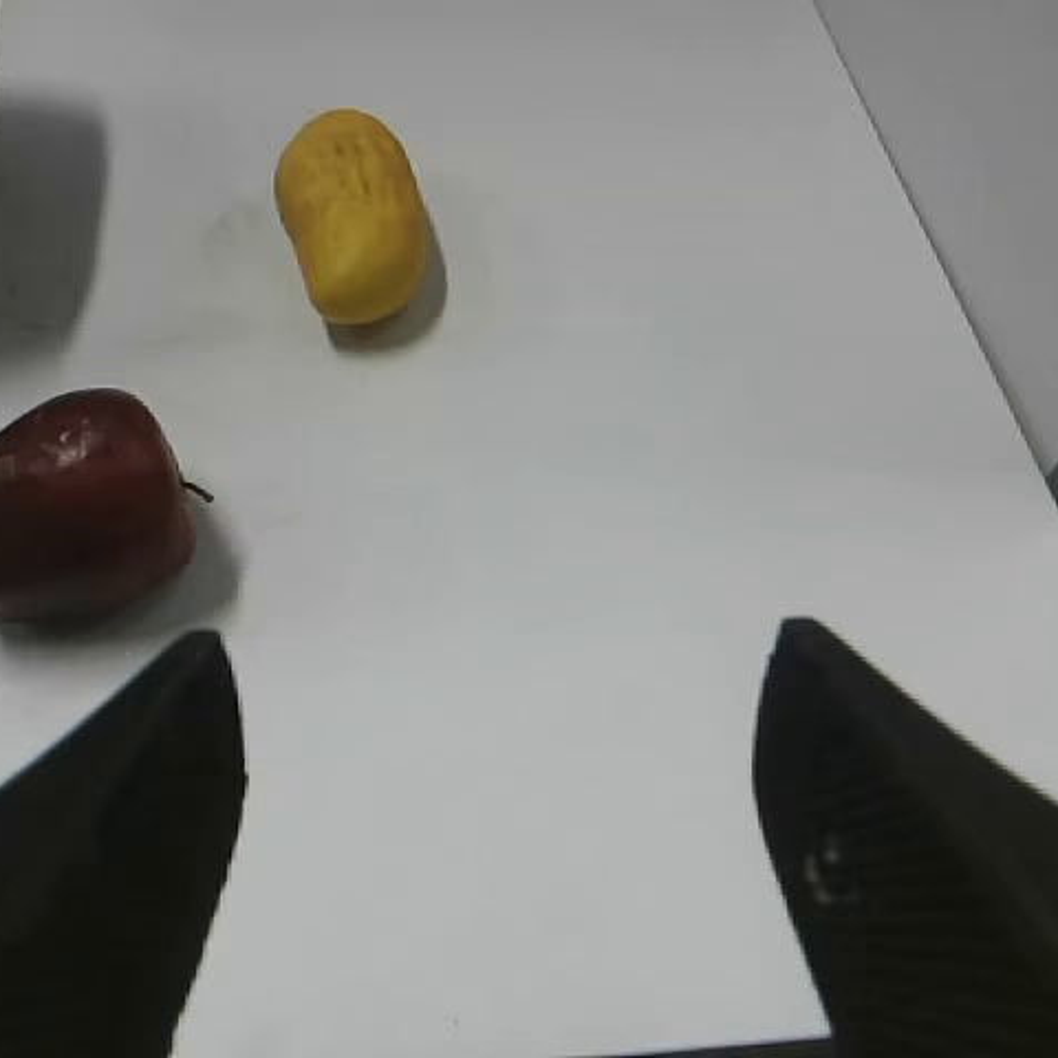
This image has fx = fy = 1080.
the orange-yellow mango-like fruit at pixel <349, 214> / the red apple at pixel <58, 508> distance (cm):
18.6
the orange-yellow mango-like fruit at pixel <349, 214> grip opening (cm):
6.0
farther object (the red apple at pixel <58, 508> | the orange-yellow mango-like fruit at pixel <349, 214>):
orange-yellow mango-like fruit
